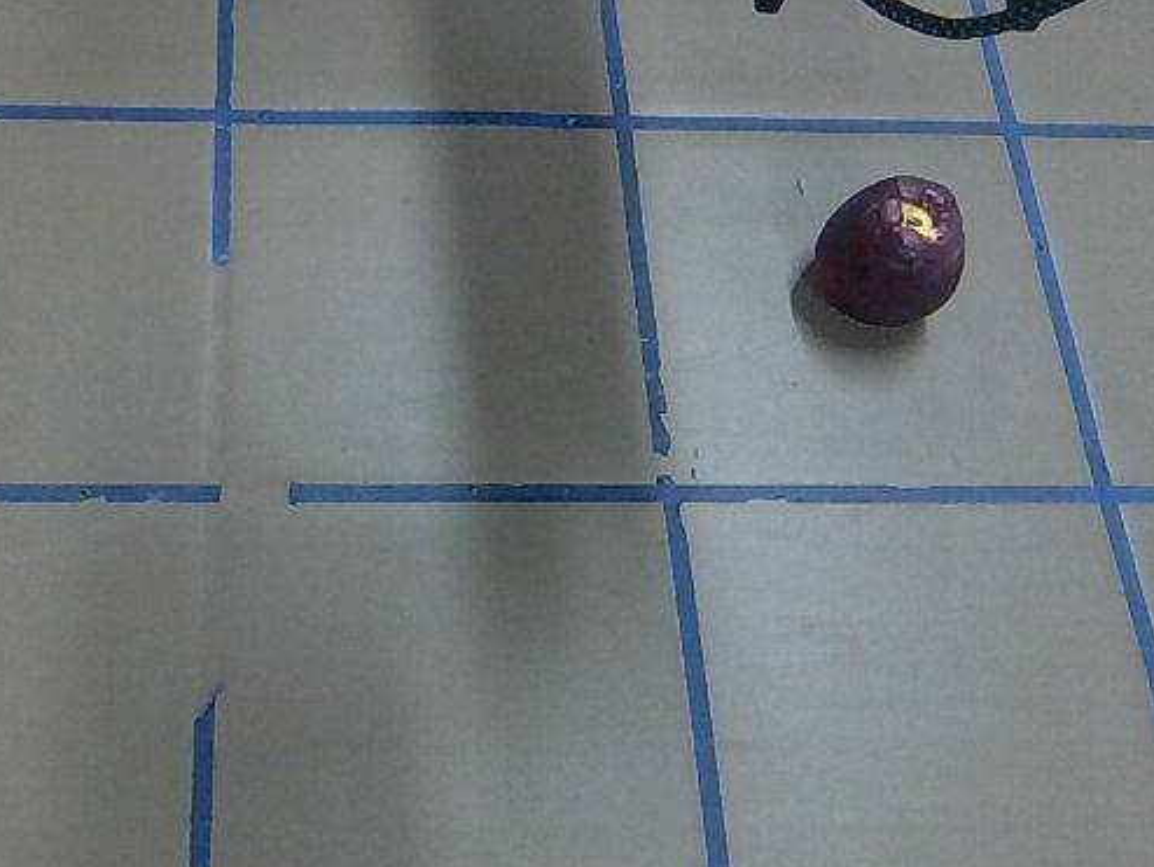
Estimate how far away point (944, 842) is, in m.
0.782
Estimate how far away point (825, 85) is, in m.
1.000
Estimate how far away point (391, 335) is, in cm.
90.3
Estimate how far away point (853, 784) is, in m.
0.796
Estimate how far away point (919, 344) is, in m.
0.913
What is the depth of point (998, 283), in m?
0.940
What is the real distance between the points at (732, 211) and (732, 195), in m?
0.012
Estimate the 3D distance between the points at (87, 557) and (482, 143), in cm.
34.0
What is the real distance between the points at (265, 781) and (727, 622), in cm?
24.7
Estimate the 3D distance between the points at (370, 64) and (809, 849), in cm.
50.0
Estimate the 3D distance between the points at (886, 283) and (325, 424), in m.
0.310
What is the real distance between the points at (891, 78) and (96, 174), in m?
0.492
